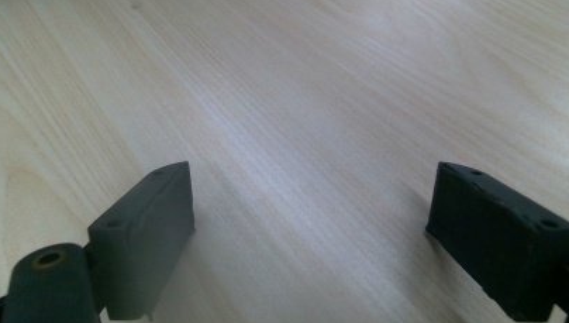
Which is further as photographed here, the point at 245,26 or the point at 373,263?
the point at 245,26

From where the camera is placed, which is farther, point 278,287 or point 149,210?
point 278,287

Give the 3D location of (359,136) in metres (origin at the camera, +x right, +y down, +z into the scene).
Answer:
(0.029, -0.010, 0.119)

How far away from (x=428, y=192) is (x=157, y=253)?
89 millimetres

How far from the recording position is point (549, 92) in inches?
5.05

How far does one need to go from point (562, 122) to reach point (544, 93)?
0.048ft

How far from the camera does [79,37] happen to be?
14.9cm

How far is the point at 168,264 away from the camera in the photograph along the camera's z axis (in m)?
0.076

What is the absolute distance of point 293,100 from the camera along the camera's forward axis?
0.420ft

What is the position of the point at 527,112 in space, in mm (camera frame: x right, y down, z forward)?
(99, -20, 124)

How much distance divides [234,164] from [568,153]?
0.125 metres

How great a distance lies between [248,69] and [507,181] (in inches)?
4.37

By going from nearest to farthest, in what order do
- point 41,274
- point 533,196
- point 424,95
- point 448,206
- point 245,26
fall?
point 41,274 → point 448,206 → point 533,196 → point 424,95 → point 245,26

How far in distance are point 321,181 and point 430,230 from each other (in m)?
0.039

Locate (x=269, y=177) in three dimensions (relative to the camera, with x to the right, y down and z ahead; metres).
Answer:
(-0.005, 0.006, 0.111)

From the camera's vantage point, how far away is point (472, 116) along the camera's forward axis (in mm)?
123

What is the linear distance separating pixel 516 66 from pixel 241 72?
12.3 cm

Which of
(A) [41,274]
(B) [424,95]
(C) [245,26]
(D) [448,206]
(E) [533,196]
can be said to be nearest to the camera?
(A) [41,274]

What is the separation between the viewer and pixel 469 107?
0.410 feet

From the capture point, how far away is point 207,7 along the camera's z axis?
0.520 ft

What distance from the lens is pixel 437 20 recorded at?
0.152 m

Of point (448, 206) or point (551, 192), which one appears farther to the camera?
point (551, 192)

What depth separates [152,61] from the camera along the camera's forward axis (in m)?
0.141
